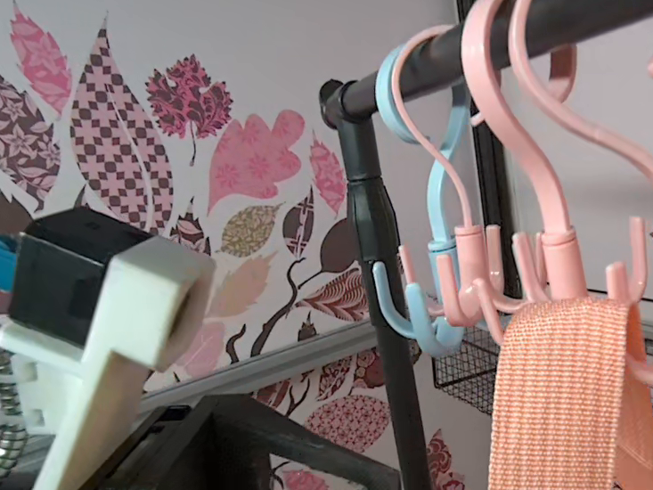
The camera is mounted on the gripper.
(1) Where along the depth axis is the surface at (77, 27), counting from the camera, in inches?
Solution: Roughly 27.3 inches.
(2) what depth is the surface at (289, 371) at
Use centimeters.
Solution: The surface at (289, 371) sits about 75.0 centimeters away.
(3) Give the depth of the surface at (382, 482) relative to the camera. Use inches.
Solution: That's 9.4 inches.
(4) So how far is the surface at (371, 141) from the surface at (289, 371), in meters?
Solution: Looks like 0.417 meters.
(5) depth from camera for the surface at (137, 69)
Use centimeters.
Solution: Estimated at 71.3 centimeters.
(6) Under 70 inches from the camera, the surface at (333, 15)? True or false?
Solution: true
